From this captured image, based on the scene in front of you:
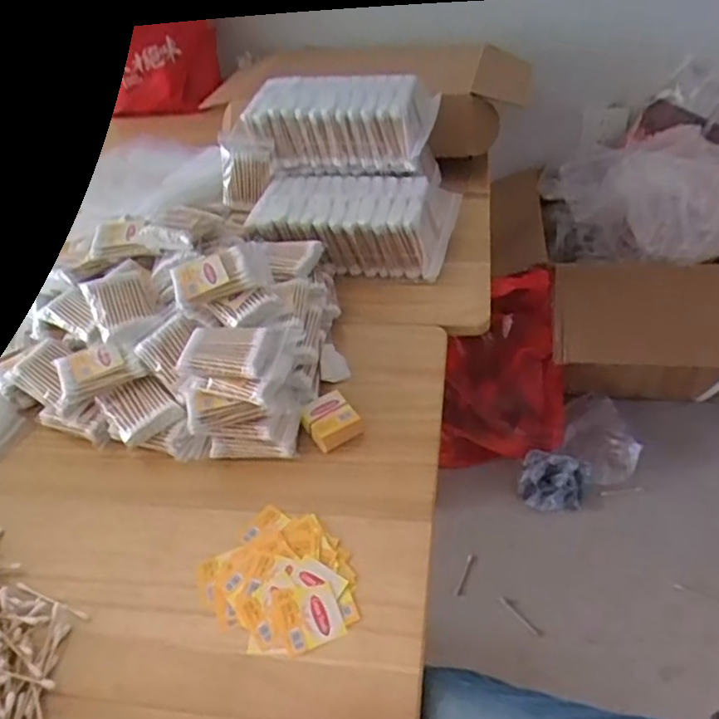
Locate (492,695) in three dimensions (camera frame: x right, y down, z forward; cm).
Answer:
(8.5, 21.5, 40.4)

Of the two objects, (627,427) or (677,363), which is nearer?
(677,363)

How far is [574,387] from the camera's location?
1.205m

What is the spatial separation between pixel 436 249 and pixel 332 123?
0.194 metres

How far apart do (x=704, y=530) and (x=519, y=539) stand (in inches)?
11.33

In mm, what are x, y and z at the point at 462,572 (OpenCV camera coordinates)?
(165, 339, 1005)

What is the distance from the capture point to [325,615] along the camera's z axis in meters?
0.440

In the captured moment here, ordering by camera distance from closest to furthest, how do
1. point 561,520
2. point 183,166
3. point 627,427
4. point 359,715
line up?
point 359,715 < point 183,166 < point 561,520 < point 627,427

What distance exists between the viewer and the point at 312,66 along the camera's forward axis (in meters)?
1.328

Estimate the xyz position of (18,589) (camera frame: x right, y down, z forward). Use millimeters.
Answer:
(-256, 173, 474)

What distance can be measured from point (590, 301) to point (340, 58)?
0.676 metres

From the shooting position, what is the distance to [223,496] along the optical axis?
523 mm

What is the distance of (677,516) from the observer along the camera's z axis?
3.352 ft

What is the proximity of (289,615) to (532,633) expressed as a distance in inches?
24.17

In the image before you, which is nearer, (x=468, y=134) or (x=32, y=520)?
(x=32, y=520)

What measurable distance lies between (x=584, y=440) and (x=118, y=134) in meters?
0.980

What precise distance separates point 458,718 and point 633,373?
2.605 ft

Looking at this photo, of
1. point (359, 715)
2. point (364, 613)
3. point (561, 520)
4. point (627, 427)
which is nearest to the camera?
point (359, 715)

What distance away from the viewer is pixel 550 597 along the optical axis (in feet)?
3.172

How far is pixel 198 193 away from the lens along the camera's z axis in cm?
84.6

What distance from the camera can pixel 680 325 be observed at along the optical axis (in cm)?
100.4

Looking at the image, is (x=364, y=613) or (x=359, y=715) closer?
(x=359, y=715)

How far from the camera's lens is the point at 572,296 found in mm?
998
